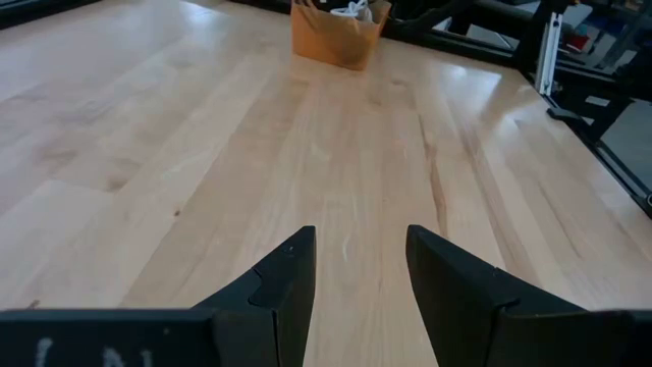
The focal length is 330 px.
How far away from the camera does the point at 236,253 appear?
0.207 metres

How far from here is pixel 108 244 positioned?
193mm

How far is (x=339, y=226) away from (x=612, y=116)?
727 millimetres

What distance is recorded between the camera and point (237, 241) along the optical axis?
8.44 inches

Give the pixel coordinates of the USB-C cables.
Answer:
(347, 11)

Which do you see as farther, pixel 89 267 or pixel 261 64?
pixel 261 64

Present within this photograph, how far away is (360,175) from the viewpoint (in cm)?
29.4

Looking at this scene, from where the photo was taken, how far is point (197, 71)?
1.247 ft

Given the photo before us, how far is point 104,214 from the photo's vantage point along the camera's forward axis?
20.8 cm

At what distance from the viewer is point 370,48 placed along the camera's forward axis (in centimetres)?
45.5

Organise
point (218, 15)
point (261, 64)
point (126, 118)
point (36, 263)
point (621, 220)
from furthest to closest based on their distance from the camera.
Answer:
1. point (218, 15)
2. point (261, 64)
3. point (621, 220)
4. point (126, 118)
5. point (36, 263)

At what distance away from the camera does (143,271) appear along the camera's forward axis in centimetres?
18.5

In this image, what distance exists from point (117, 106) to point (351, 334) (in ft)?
0.927

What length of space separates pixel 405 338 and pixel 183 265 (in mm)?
136

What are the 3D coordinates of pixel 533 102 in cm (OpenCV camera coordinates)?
(33.2, -13.8, 53.2)

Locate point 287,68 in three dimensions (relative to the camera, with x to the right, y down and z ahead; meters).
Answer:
(-0.055, -0.158, 0.439)

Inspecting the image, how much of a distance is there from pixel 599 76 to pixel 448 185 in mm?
567

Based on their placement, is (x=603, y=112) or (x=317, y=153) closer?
(x=317, y=153)
